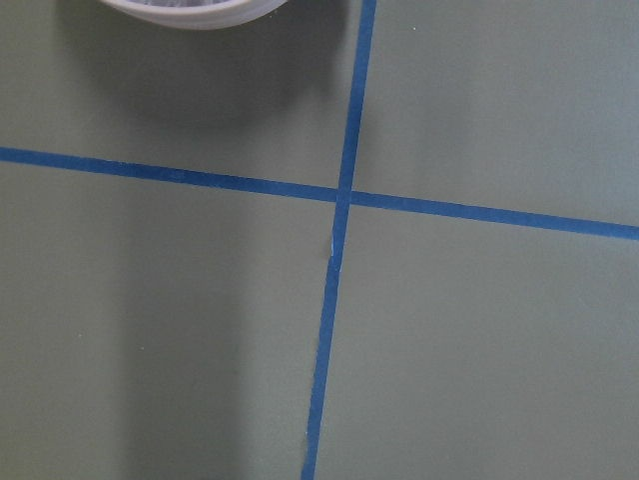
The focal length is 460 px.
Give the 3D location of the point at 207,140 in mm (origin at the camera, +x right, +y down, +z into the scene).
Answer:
(-81, -70, 328)

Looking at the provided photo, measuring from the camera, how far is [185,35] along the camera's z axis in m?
0.32

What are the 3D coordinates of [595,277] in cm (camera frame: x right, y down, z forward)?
(20.4, 2.9, 34.2)

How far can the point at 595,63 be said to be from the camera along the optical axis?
0.33 metres

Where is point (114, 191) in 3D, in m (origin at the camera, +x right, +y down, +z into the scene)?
(-0.147, -0.033, 0.329)

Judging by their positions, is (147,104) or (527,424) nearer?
(147,104)

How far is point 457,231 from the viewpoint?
33.7 cm

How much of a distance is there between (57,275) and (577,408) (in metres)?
0.40

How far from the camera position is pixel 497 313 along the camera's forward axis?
342 millimetres

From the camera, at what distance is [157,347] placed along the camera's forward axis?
336 millimetres

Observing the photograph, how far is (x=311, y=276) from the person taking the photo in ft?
1.10

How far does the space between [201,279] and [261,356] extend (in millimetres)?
71

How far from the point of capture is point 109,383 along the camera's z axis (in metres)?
0.34

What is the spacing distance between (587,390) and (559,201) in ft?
0.47

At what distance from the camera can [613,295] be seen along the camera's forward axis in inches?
13.53

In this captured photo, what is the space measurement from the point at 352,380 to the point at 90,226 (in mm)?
220

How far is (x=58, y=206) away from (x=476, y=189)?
30.1 cm

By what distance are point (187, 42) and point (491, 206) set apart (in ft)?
0.81

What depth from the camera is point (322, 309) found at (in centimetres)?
33.8
